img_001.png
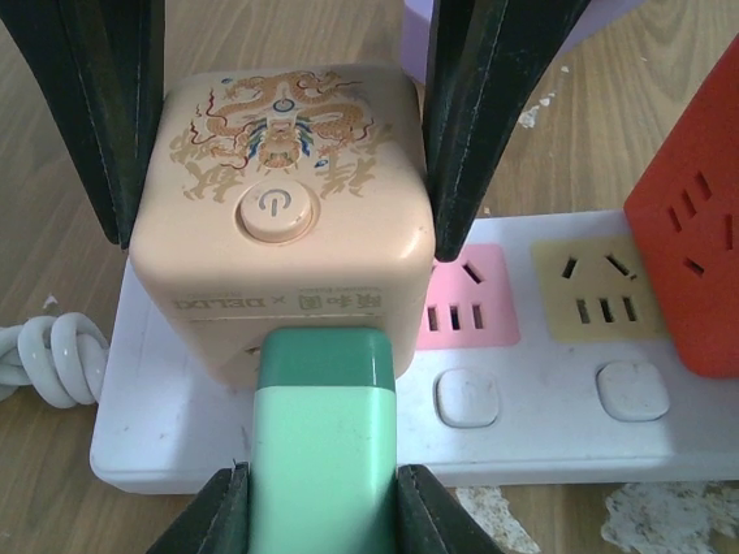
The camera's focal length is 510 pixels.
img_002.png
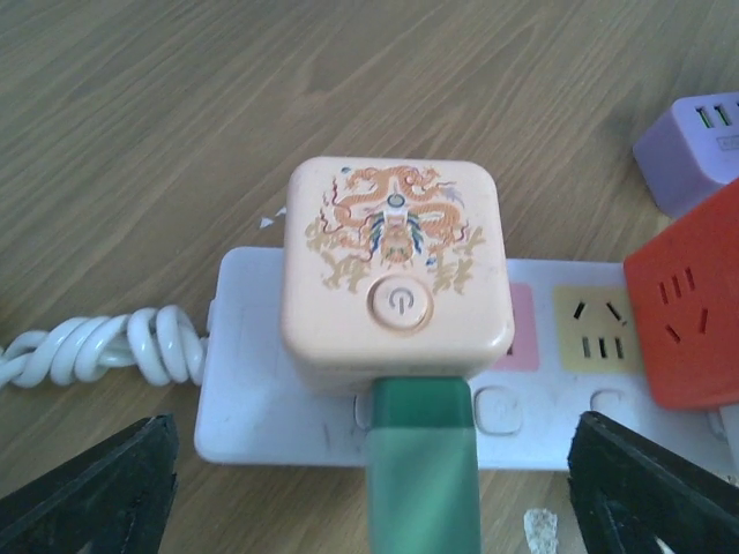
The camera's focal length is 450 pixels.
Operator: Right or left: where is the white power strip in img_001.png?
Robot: right
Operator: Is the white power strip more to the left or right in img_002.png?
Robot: left
